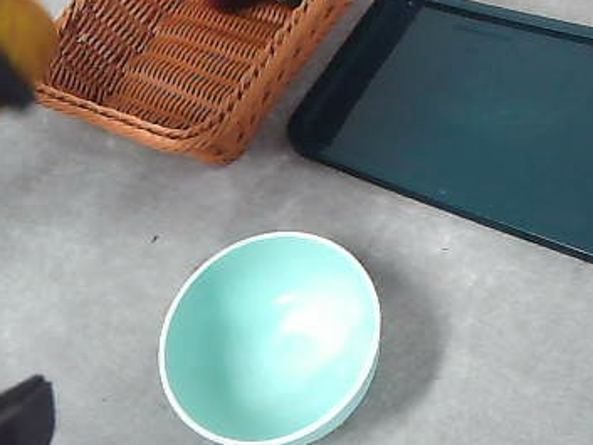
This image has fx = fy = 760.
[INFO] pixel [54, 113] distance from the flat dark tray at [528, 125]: 0.371m
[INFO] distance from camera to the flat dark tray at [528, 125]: 0.476m
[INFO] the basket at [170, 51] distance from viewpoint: 0.605m
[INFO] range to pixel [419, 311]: 0.436m
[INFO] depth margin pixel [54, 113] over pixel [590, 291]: 0.208m
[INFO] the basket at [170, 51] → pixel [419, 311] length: 0.305m
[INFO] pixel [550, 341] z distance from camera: 0.403m
